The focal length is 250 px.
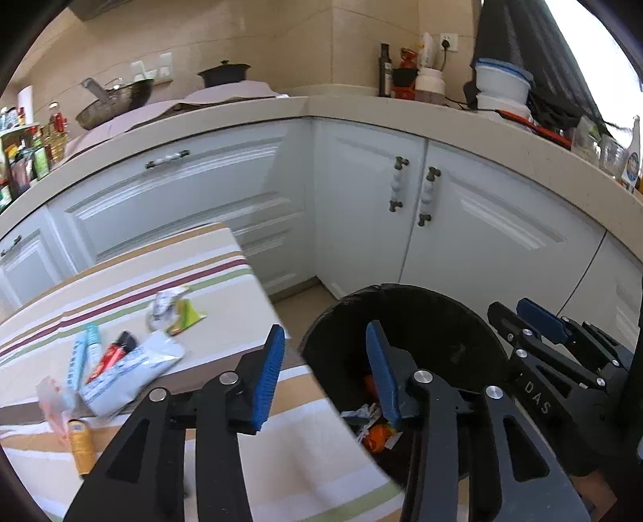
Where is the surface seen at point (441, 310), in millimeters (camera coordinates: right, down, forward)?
(170, 60, 330)

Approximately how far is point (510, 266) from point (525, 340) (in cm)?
29.5

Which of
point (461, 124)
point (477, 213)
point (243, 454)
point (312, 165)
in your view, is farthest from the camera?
point (312, 165)

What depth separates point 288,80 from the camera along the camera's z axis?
2.711 feet

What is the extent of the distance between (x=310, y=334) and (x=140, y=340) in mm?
188

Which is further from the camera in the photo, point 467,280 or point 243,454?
point 467,280

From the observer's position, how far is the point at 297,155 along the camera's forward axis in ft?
2.231

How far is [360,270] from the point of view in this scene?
2.363 feet

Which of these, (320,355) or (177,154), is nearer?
(320,355)

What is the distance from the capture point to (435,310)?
0.335 metres

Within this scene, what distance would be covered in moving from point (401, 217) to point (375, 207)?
83 millimetres

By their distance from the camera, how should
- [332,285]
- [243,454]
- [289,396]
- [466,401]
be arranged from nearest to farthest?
[466,401], [243,454], [289,396], [332,285]

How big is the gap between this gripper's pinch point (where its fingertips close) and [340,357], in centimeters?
22.4

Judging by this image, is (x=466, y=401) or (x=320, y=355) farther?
(x=320, y=355)

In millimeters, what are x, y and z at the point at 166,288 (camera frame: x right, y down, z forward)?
(-183, 21, 242)

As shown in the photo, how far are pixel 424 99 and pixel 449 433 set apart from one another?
0.921 m

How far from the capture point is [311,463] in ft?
0.388

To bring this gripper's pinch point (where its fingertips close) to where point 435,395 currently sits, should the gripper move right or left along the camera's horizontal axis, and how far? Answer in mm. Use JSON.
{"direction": "right", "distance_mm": 36}

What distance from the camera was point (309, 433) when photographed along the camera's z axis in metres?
0.135

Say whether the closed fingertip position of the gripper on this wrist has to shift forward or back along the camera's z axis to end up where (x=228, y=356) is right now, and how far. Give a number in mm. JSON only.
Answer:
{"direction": "forward", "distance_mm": 49}

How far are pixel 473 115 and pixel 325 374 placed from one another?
41.4cm

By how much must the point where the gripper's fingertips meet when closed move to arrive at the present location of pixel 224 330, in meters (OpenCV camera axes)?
(-0.089, 0.019, 0.070)

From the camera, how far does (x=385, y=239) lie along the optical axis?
57.8cm

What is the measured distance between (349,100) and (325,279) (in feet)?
2.136

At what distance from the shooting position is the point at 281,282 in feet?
3.098

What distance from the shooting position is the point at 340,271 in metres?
0.828

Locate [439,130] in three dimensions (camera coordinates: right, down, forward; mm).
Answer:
(183, -224, 319)
